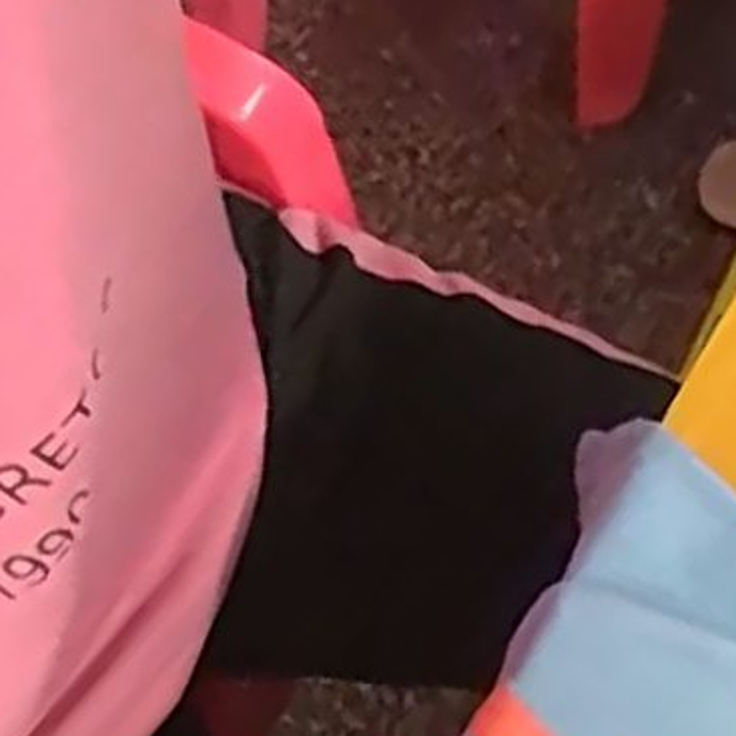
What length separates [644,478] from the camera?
38.2 centimetres

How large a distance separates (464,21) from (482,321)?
601 mm

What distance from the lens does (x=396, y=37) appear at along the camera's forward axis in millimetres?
1077

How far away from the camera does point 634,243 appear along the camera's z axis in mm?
1013

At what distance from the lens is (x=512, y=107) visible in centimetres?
106.6

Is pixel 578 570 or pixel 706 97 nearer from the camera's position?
pixel 578 570

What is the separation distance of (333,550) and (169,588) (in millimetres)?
129

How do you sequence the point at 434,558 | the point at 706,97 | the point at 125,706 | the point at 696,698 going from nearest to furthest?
the point at 696,698, the point at 125,706, the point at 434,558, the point at 706,97

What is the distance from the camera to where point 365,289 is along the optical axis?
1.792ft

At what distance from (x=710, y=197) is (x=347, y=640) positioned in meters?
0.586

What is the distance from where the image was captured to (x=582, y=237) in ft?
3.350

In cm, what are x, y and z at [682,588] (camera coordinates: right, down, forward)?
(9.1, 6.4, 37.0)

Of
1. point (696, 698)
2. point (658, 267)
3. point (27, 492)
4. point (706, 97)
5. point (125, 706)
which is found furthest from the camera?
point (706, 97)

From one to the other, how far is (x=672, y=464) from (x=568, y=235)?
66.1cm

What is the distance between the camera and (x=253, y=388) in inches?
16.38

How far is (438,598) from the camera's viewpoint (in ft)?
1.738

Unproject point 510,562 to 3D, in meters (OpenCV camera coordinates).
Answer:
(0.057, 0.078, 0.518)

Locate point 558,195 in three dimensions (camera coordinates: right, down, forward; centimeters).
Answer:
(15.0, -13.5, 103.4)

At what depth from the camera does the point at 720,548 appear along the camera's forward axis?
0.371 meters

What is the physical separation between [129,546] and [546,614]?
0.433 feet

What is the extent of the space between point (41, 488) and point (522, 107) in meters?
0.841

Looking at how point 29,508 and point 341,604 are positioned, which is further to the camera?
point 341,604

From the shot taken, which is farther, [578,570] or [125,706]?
[125,706]
